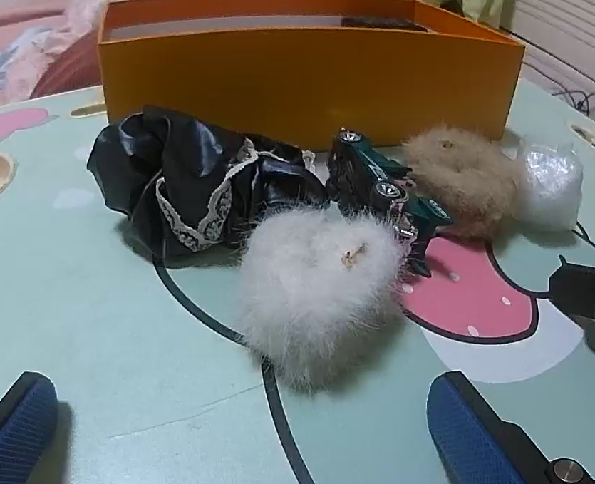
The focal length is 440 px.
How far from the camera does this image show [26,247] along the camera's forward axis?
14.8 centimetres

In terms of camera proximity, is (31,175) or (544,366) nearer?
(544,366)

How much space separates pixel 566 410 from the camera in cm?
11.5

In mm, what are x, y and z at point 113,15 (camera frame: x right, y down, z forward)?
(-113, -147, 237)

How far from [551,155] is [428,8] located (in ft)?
0.583

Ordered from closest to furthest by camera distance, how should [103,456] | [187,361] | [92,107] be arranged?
[103,456], [187,361], [92,107]

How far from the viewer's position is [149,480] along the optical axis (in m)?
0.091

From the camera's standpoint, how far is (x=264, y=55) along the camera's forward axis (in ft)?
0.572

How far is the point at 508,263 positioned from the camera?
16.7cm

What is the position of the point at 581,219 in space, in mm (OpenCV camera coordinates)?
(154, -12, 201)

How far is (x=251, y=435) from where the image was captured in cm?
10.5

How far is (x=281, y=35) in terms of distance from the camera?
17.1 cm

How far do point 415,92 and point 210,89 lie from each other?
0.104 m

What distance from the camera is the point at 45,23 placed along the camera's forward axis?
0.961 meters

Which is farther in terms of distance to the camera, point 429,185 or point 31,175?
point 31,175

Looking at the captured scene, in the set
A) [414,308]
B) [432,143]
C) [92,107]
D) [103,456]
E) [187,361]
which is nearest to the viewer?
[103,456]

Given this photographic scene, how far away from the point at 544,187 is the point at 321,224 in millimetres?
109

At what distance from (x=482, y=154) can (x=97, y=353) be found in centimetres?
16.6

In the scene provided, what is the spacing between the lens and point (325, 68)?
0.613ft

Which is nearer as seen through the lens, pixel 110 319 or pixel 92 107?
pixel 110 319

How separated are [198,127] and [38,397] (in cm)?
9.2

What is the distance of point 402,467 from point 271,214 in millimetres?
84

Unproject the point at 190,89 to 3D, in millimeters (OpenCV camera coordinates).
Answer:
(-44, -65, 174)
